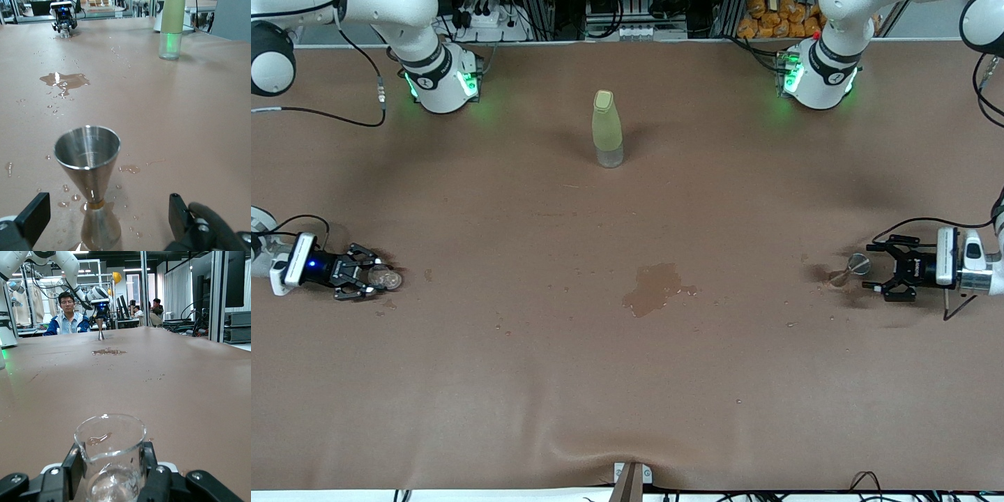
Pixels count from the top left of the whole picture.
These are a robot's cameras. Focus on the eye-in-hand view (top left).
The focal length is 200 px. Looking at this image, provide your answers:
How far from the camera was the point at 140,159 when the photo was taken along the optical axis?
0.979ft

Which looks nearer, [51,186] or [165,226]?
[165,226]

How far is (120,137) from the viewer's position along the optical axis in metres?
0.34

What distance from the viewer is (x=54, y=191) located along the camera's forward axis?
0.830ft

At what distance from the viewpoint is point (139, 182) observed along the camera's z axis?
26.4 centimetres

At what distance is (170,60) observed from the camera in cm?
69.7

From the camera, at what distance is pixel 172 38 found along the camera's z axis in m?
0.67

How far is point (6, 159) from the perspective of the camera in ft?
0.98

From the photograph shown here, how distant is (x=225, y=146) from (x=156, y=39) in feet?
2.58

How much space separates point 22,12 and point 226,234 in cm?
254.9

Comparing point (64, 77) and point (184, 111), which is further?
point (64, 77)

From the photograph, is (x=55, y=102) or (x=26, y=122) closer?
(x=26, y=122)

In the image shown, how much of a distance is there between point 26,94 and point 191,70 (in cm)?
46.1

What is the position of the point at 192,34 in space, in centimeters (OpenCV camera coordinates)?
(34.5, -47.3, 105.4)

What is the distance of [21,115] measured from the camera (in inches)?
16.05

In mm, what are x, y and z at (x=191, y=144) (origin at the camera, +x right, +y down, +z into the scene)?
(106, 31, 326)

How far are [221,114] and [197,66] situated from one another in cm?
28.6

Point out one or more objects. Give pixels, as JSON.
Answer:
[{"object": "jigger", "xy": [88, 163]}]
